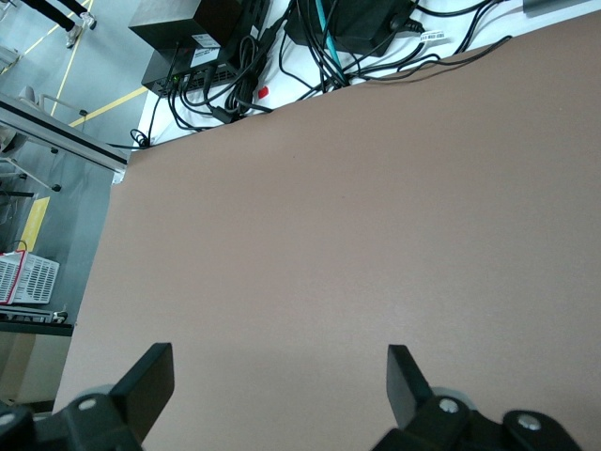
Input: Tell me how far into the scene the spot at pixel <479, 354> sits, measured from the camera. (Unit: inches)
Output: 12.5 inches.
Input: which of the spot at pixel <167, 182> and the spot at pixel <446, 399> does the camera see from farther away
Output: The spot at pixel <167, 182>.
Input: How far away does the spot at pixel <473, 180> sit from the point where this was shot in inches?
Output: 14.3 inches.
